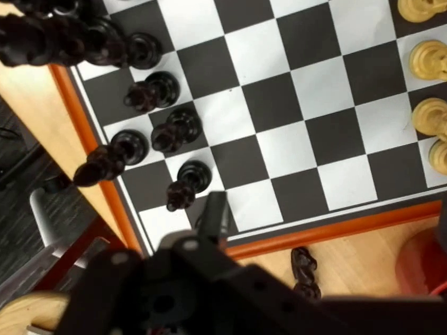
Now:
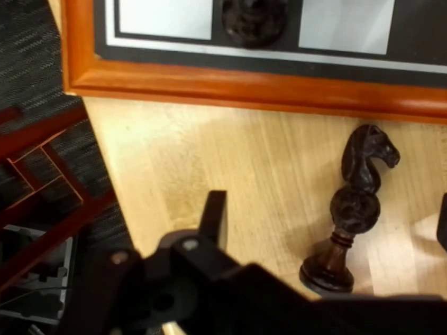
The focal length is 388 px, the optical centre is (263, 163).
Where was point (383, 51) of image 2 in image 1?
[282, 220]
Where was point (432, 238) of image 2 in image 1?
[365, 291]
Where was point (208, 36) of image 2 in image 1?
hidden
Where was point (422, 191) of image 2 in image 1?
[346, 269]
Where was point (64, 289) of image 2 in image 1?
hidden
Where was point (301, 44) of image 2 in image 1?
[240, 230]
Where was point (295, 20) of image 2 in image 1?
[233, 221]
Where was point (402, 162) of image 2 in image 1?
[327, 258]
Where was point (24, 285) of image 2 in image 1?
out of view
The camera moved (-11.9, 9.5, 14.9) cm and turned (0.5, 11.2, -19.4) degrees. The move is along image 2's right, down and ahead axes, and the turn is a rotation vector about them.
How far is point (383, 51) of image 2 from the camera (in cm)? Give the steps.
Match in image 1: (282, 220)
Lens distortion: small
Without the rotation = (282, 220) rotated by (-0.5, -11.2, 19.4) degrees = (186, 214)
Disparity in x = 186 - 383 = -197 px
Pixels from centre = 186 - 263 = -77 px
Depth = (focal length × move right - pixels from centre × move ahead) / disparity = (388 × (-11.9) - (-77) × 14.9) / (-197) = (-4617.2 - (-1147.3)) / (-197) = -3469.9 / (-197) = 17.6 cm
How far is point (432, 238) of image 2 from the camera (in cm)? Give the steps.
Match in image 1: (365, 291)
Lens distortion: small
Without the rotation = (365, 291) rotated by (-0.5, -11.2, 19.4) degrees = (241, 306)
Disparity in x = 241 - 432 = -191 px
Pixels from centre = 241 - 263 = -22 px
Depth = (focal length × move right - pixels from centre × move ahead) / disparity = (388 × (-11.9) - (-22) × 14.9) / (-191) = (-4617.2 - (-327.8)) / (-191) = -4289.4 / (-191) = 22.5 cm
